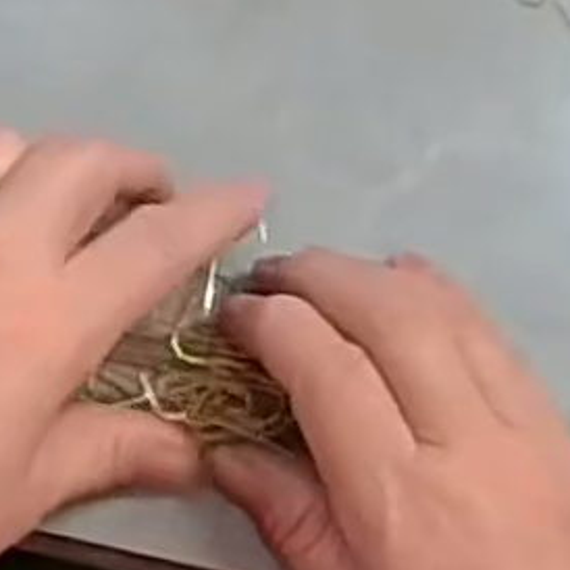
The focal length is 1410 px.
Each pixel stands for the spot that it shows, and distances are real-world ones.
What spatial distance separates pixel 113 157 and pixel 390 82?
0.322 ft

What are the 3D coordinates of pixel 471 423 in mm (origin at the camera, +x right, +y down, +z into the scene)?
(42, 31, 332)

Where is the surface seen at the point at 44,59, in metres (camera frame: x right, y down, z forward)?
(-0.068, -0.064, 0.396)

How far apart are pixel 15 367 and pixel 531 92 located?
0.180 m

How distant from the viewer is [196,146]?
0.394 meters

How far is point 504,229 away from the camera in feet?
1.296

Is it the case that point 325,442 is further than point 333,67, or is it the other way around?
point 333,67

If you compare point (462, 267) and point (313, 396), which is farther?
point (462, 267)

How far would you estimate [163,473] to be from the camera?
35.4 centimetres

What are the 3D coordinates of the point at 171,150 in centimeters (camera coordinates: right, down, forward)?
(-3.2, -3.7, 39.3)

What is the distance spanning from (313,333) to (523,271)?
0.081 metres

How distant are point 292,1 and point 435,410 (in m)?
0.139

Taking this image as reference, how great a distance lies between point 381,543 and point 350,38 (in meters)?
0.153

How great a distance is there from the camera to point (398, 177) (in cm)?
39.7

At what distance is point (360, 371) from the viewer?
13.05 inches

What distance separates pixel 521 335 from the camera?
0.386m

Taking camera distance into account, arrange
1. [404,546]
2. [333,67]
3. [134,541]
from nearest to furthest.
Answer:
[404,546], [134,541], [333,67]

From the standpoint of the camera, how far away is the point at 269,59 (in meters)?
0.403

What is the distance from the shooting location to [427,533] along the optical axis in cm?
32.0

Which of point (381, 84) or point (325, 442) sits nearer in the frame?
point (325, 442)

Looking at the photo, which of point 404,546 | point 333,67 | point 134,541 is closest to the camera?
point 404,546

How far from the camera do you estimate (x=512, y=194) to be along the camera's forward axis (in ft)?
1.308
